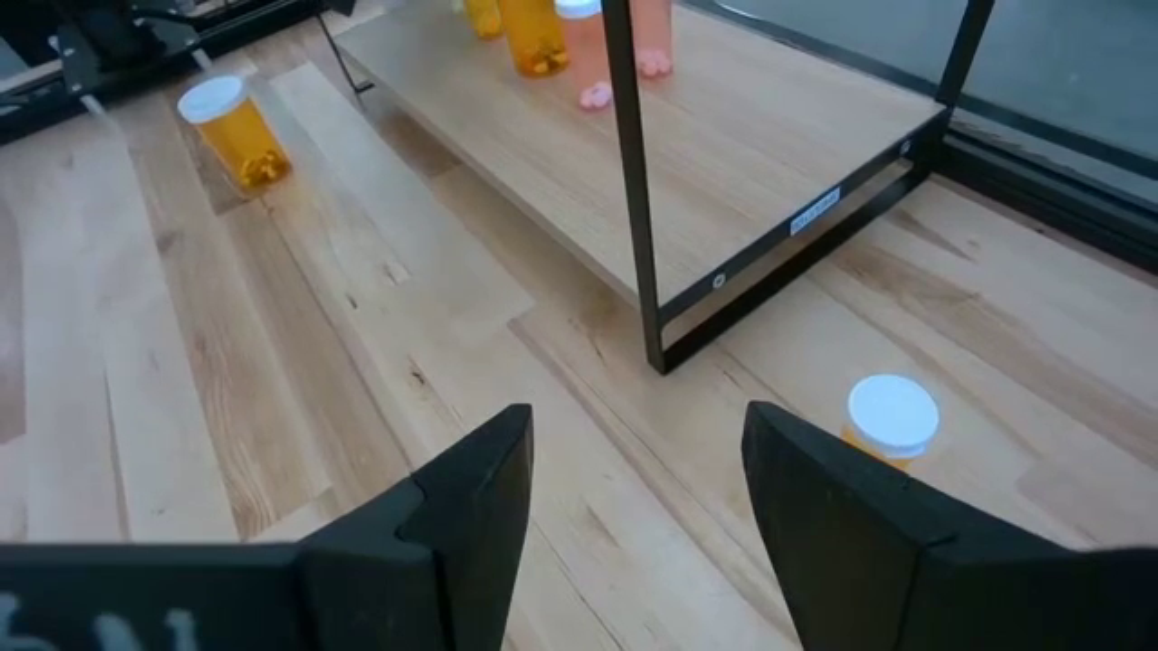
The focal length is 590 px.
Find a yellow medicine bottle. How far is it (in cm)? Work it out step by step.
Pixel: (214, 107)
Opposite edges: (211, 146), (262, 118)
Size in the image = √((262 − 211)² + (146 − 118)²) = 58 px
True size ≈ 3.9 cm
Distance from the camera = focal length × true size ÷ size in the image = 590 × 3.9 ÷ 58 = 39.7 cm
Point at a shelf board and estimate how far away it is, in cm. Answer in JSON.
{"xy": [769, 120], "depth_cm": 31.4}
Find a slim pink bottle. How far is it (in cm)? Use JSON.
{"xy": [576, 38], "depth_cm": 32.0}
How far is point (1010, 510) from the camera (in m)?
0.218
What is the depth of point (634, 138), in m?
0.178
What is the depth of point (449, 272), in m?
0.348
